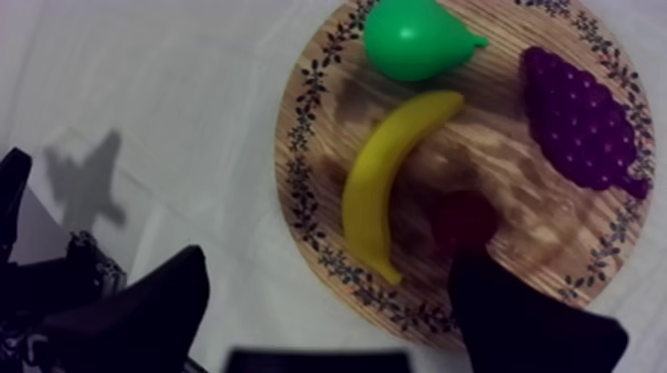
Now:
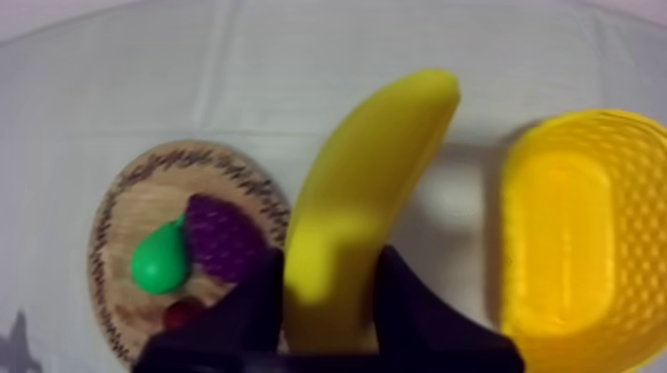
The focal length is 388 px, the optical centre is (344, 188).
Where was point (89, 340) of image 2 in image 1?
[239, 199]
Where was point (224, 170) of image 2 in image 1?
[583, 33]
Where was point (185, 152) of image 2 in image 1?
out of view
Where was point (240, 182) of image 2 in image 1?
[604, 58]
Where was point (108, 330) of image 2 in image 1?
[293, 193]
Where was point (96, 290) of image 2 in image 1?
[293, 126]
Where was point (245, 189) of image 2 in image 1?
[610, 71]
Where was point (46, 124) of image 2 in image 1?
out of view
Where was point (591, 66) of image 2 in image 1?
out of view
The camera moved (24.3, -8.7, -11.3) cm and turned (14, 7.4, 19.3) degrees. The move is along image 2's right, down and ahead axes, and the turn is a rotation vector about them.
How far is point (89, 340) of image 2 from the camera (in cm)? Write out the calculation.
Same point in image 1: (239, 199)
Lens distortion: too large to triangulate
Depth by eye ~ 42.4 cm
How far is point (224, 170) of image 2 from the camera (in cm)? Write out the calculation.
Same point in image 1: (583, 33)
Lens distortion: too large to triangulate
Depth by eye ~ 40.2 cm
